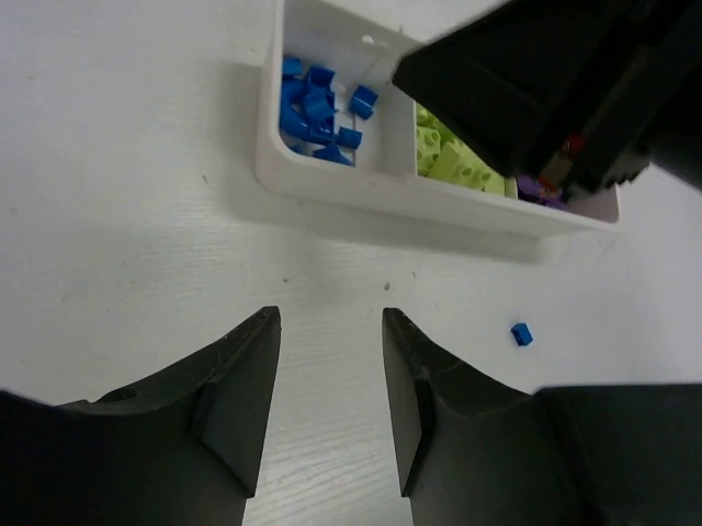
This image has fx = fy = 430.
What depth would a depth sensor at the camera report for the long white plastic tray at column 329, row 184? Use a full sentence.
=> Relative to the camera, the long white plastic tray at column 329, row 184 sits at a depth of 23.1cm.
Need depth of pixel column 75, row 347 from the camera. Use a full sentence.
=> Looking through the camera, pixel column 75, row 347 is about 19.7cm away.
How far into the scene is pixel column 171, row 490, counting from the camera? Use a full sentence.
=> From the lens, pixel column 171, row 490 is about 6.3cm away.
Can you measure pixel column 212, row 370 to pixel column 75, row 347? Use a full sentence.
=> Pixel column 212, row 370 and pixel column 75, row 347 are 14.9cm apart.
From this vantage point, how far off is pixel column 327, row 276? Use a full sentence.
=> Measured from the camera, pixel column 327, row 276 is 26.5cm away.
